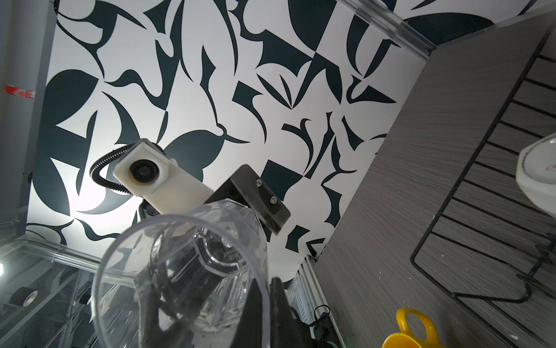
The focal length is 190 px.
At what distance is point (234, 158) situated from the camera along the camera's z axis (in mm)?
600

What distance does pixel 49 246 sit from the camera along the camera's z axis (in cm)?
63.3

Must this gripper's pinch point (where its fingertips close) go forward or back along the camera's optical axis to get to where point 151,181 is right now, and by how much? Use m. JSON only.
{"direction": "forward", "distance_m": 0.076}

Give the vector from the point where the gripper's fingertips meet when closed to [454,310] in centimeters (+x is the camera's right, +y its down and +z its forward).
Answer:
(28.1, 13.9, 19.8)

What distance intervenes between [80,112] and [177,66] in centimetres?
29.7

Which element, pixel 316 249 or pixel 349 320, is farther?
pixel 316 249

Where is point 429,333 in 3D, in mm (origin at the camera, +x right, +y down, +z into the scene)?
(237, 215, 283)

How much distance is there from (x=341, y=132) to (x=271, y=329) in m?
0.602

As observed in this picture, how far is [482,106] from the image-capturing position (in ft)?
1.193

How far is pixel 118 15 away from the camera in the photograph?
0.486 m

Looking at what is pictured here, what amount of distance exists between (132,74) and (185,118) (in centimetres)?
16.5

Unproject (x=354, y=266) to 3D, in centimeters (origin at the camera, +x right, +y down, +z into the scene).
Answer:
(22.2, 21.7, 49.6)

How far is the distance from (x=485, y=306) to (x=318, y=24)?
0.617m

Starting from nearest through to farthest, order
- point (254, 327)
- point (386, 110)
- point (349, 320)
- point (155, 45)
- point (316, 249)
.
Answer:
1. point (254, 327)
2. point (349, 320)
3. point (155, 45)
4. point (386, 110)
5. point (316, 249)

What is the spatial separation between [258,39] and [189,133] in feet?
1.006

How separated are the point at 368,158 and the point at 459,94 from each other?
0.840ft

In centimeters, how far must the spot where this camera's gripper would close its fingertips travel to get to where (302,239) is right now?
62.9

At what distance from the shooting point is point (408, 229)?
400 millimetres

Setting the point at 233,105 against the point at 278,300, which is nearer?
the point at 278,300

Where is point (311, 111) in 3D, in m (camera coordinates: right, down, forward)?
(0.129, -0.178, 0.577)

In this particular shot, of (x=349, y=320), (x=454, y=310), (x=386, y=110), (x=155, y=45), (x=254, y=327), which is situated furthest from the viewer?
(x=386, y=110)

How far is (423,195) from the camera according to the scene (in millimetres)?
396

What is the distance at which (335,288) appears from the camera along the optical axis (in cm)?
53.6

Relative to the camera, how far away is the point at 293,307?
0.239 ft

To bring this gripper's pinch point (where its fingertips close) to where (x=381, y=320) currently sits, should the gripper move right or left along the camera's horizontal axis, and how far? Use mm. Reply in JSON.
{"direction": "right", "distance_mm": 228}

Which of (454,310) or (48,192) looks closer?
(454,310)

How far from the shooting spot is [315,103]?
571mm
